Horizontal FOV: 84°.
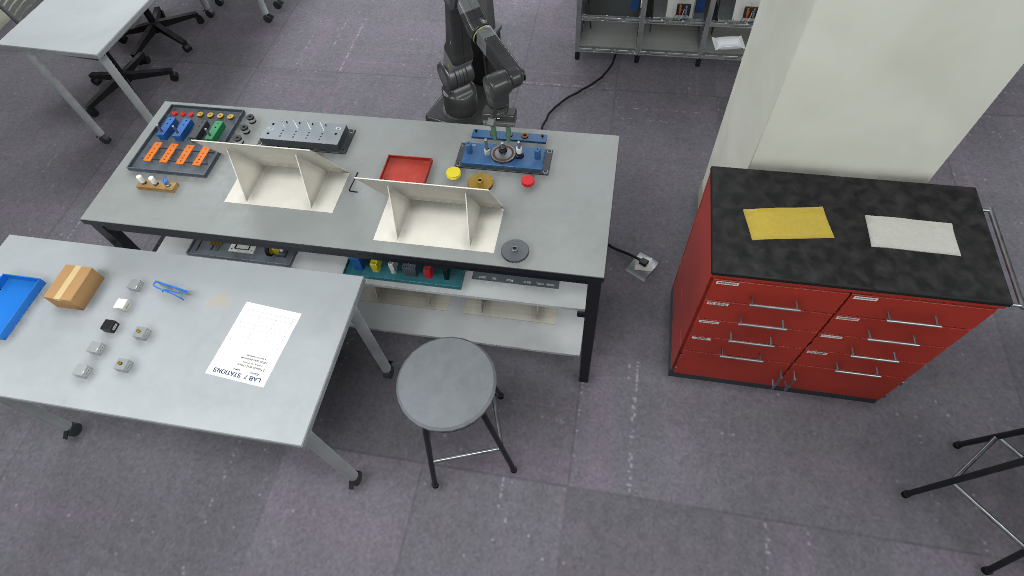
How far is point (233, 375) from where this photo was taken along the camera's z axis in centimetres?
186.5

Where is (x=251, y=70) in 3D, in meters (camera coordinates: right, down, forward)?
(-1.785, -1.490, 3.918)

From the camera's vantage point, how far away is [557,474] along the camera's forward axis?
2358 mm

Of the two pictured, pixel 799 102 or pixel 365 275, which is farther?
pixel 365 275

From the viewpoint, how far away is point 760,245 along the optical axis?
6.104 ft

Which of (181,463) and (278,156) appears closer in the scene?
(278,156)

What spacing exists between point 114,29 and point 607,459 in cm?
326.2

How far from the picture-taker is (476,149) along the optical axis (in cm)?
211.8

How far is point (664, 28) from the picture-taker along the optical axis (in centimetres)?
374.3

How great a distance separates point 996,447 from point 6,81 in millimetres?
6140

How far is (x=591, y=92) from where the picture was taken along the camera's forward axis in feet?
11.769

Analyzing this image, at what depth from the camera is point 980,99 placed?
1.689 metres

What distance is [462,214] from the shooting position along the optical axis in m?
1.982

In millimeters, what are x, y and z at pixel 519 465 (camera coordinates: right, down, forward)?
(31, 741, 2387)

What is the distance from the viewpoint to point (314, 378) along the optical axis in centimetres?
184.2

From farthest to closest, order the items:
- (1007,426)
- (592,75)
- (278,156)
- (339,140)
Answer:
(592,75)
(1007,426)
(339,140)
(278,156)

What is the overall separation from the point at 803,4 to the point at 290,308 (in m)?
1.867

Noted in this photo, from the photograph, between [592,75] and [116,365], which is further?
[592,75]

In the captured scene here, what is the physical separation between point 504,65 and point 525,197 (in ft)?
1.441

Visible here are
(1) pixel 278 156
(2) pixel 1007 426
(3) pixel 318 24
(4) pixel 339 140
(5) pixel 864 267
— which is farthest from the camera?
(3) pixel 318 24

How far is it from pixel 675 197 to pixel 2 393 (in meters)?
2.957

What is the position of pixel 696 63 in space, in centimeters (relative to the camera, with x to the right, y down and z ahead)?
(117.4, -142.8, 363.8)

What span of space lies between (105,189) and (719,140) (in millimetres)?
2582
